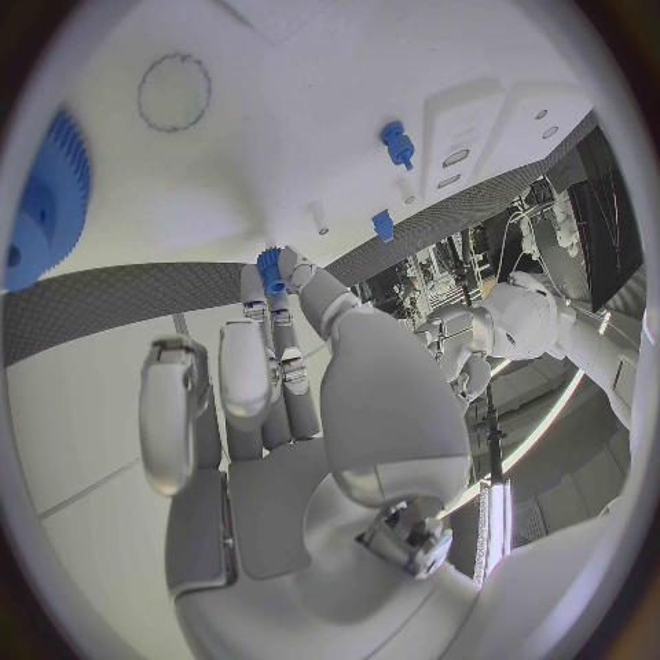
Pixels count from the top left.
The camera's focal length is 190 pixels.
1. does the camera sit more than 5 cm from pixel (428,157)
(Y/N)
Y.
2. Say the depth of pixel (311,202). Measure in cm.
~12 cm.
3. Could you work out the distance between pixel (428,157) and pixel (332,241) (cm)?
~13 cm.
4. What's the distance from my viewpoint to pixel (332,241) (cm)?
~21 cm.
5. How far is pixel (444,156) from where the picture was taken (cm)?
~10 cm.
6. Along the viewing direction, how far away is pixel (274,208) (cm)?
~11 cm.
